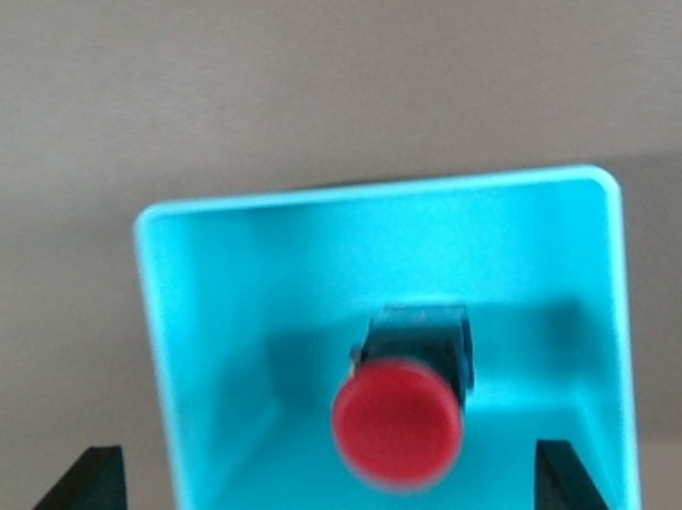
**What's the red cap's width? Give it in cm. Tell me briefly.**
Maybe 3.6 cm.

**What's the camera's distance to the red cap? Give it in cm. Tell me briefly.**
Somewhere near 19.4 cm.

